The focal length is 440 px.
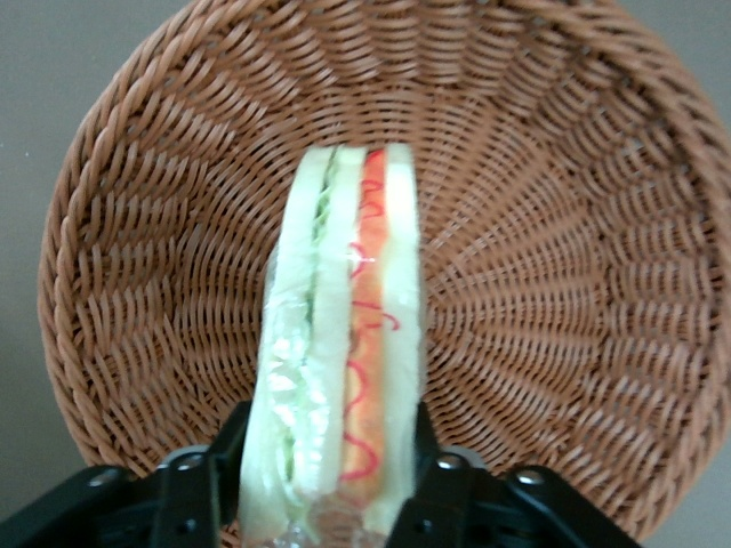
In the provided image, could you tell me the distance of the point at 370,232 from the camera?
0.154 meters

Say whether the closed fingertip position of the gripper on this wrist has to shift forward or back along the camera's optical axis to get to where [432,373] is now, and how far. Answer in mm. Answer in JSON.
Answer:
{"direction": "forward", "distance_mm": 62}

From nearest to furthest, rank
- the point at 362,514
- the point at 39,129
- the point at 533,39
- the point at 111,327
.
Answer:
the point at 362,514 → the point at 533,39 → the point at 111,327 → the point at 39,129

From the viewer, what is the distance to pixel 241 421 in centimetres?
14.0

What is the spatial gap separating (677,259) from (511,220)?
0.233ft

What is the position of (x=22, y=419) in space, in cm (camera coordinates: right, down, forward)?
(-19.2, 7.7, 24.4)

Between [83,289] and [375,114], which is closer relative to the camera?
[83,289]

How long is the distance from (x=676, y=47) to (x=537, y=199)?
102 millimetres

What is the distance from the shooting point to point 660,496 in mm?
189

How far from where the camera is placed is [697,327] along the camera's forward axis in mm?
186

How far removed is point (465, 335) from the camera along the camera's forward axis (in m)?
0.222

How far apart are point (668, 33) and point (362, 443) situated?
238 mm

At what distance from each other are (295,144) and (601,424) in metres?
0.201

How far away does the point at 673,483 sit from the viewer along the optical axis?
0.625 ft

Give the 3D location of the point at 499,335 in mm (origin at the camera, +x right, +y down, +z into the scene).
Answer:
(66, 28, 221)

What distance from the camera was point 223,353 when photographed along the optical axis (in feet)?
0.739

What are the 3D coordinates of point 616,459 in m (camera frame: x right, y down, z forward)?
(0.116, 0.084, 0.207)

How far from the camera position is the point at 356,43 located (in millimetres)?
185

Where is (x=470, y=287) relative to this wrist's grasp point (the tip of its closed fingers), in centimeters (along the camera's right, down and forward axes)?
(6.2, -4.9, 5.5)

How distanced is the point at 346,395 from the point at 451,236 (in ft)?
0.363

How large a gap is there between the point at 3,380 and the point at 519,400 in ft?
0.908

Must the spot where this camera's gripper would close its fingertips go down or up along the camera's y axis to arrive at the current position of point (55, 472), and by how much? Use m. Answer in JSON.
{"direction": "down", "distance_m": 0.057}

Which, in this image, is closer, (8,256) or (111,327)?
(111,327)

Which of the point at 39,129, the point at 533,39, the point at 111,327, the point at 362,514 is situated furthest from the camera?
the point at 39,129

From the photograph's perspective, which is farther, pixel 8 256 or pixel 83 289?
pixel 8 256

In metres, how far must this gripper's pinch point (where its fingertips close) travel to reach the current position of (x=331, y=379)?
0.038

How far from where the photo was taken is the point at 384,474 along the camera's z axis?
4.94 inches
